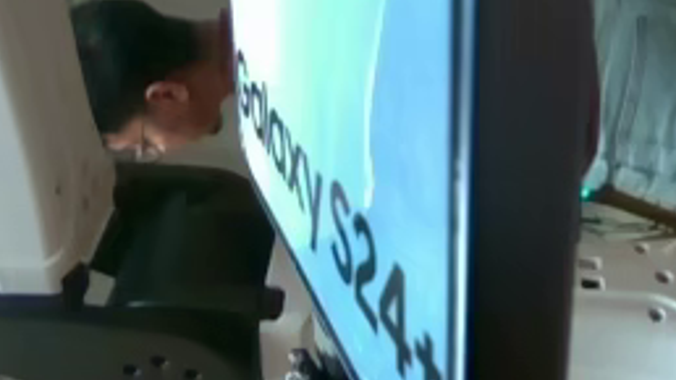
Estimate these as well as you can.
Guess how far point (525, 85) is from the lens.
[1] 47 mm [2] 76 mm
1
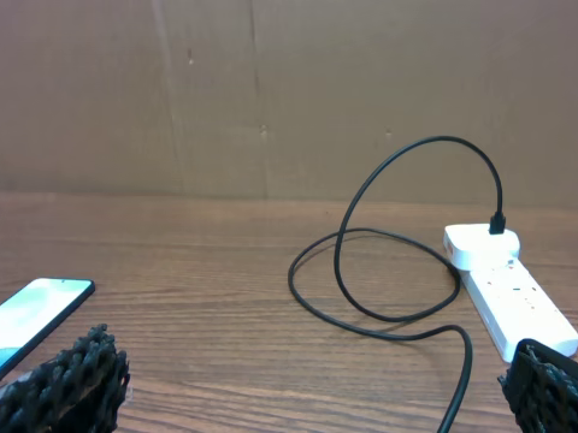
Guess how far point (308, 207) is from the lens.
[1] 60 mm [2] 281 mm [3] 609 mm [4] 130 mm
3
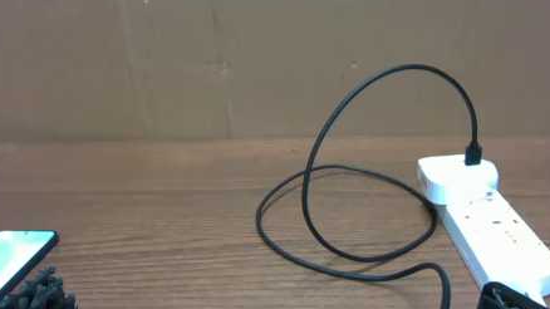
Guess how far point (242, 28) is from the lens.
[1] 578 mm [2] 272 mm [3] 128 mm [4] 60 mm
1
